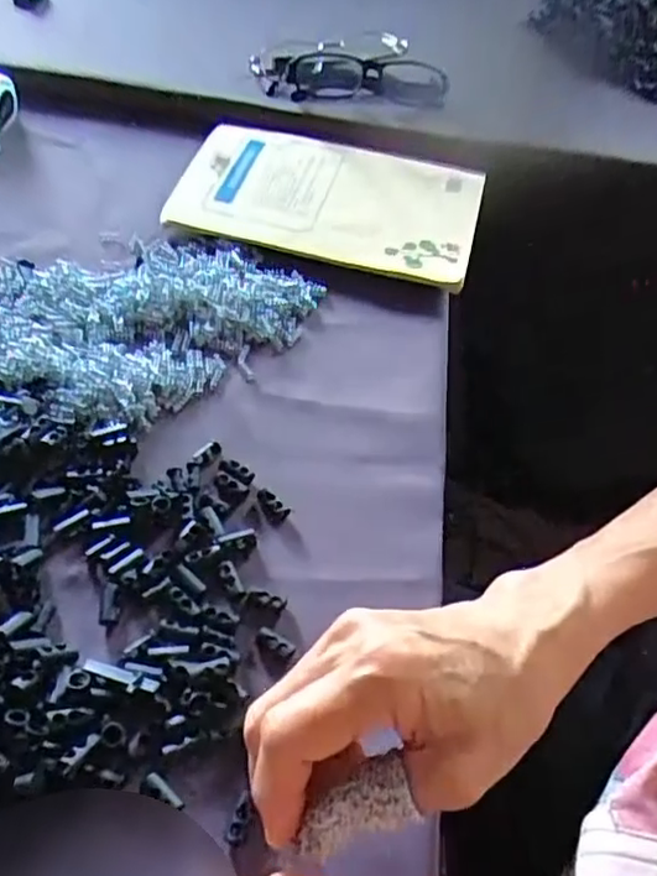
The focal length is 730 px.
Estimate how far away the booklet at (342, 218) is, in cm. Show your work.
Edge pixels: (181, 175), (473, 243)
Real size ≈ 21.3 cm
Size in the image = √((473 − 181)² + (243 − 175)²) = 300 px
Distance = focal length × real size / size in the image = 730 × 21.3 / 300 = 51.8 cm
